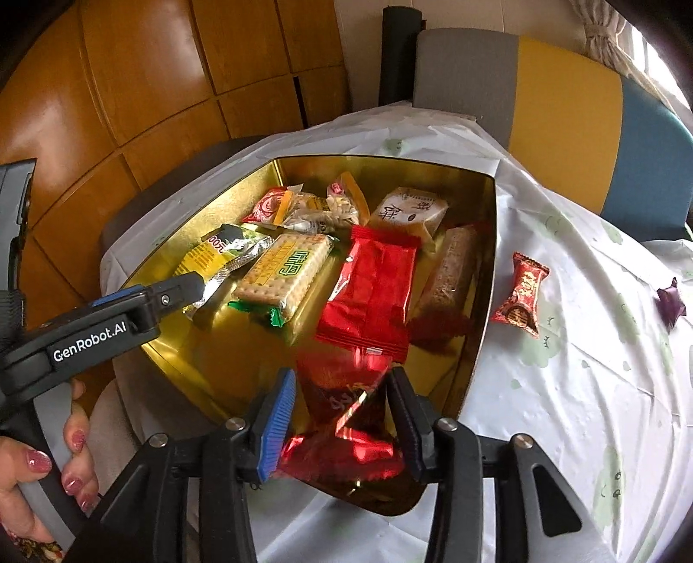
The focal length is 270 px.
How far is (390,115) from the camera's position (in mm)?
592

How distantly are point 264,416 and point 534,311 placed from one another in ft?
0.602

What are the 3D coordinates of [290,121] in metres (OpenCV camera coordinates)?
(-0.216, -0.806, 0.973)

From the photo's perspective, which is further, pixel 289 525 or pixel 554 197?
pixel 554 197

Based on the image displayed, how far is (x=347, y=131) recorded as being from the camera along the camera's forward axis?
0.513 metres

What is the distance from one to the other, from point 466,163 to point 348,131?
0.311m

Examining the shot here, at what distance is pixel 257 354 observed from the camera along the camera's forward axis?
0.189m

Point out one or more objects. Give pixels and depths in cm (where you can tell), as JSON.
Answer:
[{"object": "shiny dark red snack bag", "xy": [347, 416], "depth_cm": 9.2}, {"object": "purple packet", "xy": [671, 303]}, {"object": "small red candy packet", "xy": [522, 292], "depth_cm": 16.3}, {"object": "gold tin", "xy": [481, 269]}, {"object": "cracker pack", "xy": [284, 273], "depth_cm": 20.2}, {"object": "long red packet", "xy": [373, 290], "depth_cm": 18.9}]

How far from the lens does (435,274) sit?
0.177 m

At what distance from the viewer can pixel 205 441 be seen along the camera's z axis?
0.219 feet

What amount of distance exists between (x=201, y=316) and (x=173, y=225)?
255 millimetres

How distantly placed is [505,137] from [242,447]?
3.217 feet

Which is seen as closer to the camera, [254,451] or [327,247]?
[254,451]

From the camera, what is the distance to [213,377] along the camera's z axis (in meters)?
0.180

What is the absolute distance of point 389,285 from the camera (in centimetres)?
19.0

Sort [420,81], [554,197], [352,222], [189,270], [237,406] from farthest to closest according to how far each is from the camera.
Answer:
[420,81] > [554,197] > [352,222] > [189,270] > [237,406]

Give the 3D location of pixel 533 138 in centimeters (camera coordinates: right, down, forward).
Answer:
(61.5, -51.9, 54.9)

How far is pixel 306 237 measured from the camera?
23.7 cm
